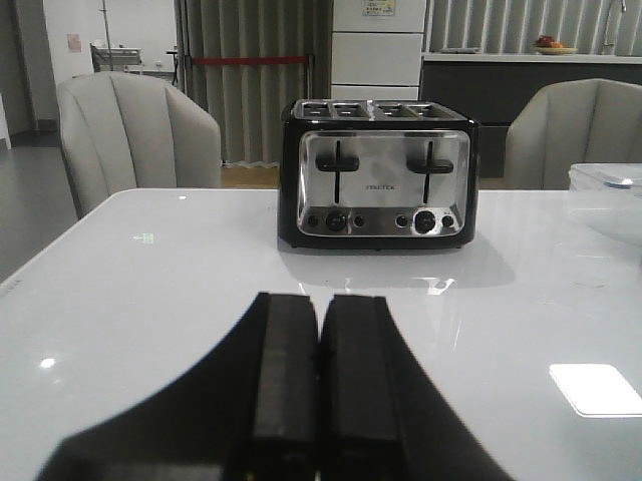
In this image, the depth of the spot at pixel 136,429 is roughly 6 centimeters.
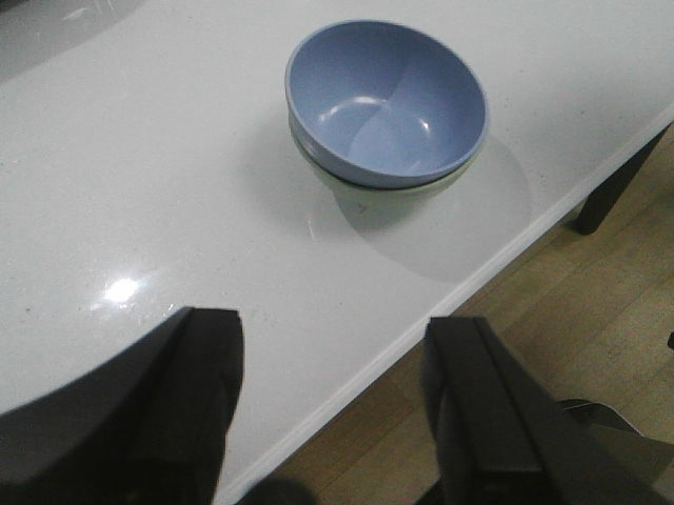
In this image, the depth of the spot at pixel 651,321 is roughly 113 centimeters.
